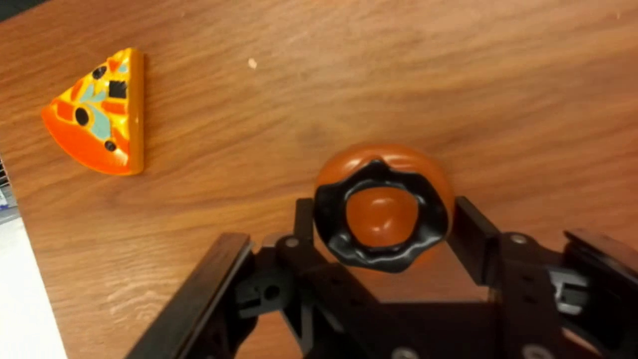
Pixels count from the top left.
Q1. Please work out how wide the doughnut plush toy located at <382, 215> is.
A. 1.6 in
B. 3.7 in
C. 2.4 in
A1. C

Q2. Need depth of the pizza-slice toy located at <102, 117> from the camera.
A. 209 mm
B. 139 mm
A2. A

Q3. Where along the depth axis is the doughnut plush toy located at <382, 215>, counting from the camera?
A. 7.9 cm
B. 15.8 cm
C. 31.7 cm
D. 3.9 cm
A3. B

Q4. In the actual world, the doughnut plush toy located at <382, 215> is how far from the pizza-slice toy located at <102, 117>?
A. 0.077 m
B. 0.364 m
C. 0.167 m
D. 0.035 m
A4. C

